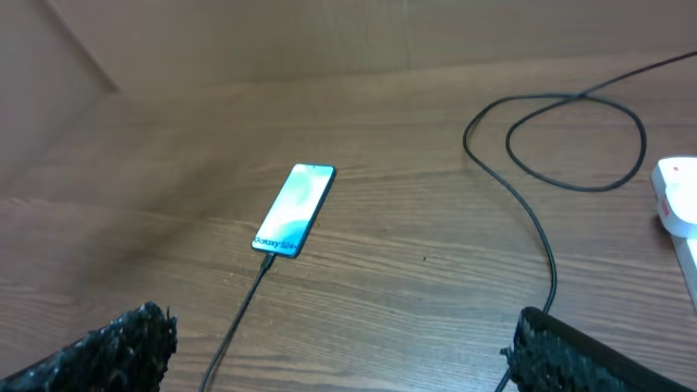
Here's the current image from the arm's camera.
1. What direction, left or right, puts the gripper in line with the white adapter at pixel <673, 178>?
Right
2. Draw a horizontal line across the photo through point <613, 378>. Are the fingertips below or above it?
Above
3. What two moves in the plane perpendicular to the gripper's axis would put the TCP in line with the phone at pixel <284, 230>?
8.7cm left, 17.7cm down
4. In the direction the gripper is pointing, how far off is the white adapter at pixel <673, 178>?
27.4cm
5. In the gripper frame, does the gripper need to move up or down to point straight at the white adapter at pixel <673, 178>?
Down
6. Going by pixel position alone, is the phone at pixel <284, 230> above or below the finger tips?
Above
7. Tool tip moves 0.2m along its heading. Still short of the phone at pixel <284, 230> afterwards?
Yes
